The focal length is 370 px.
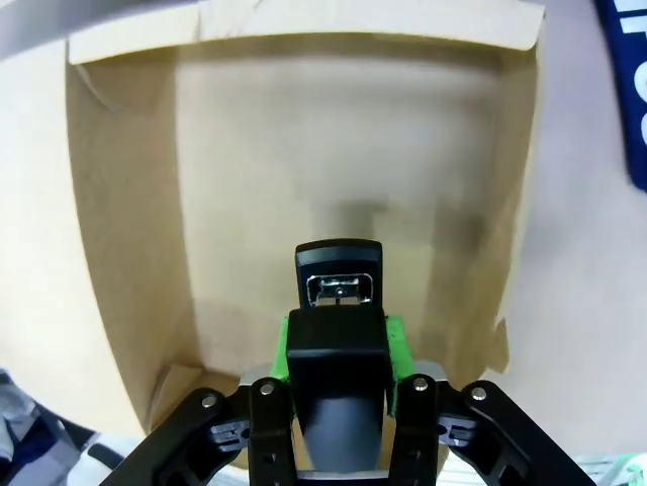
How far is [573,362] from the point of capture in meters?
0.202

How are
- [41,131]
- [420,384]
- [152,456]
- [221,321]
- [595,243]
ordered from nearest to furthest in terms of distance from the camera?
[152,456]
[420,384]
[41,131]
[595,243]
[221,321]

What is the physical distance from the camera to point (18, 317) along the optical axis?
0.618 ft

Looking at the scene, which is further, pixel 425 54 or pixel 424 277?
pixel 424 277

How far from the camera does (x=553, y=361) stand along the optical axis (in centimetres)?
20.6

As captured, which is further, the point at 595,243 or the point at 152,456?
the point at 595,243

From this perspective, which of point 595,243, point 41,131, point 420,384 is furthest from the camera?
point 595,243

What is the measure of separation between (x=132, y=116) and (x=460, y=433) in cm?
20.2

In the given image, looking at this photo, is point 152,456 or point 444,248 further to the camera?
point 444,248

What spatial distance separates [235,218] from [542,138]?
18.1 centimetres

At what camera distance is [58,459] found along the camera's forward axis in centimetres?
236.0

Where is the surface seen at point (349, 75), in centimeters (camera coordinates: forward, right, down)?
(17.2, 1.3, -8.9)

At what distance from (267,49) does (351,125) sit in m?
0.062

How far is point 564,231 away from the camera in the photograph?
0.574ft

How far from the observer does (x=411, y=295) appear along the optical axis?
211 millimetres

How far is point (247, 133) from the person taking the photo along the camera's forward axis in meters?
0.197

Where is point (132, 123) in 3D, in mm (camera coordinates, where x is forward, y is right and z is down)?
(169, -101, -68)

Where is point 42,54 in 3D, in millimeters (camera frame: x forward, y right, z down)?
(116, -130, -91)

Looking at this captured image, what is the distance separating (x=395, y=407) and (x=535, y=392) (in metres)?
0.185

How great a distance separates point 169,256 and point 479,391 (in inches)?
7.69

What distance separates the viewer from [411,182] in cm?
18.6

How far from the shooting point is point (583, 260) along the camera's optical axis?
0.582 ft

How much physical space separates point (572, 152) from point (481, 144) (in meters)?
0.053
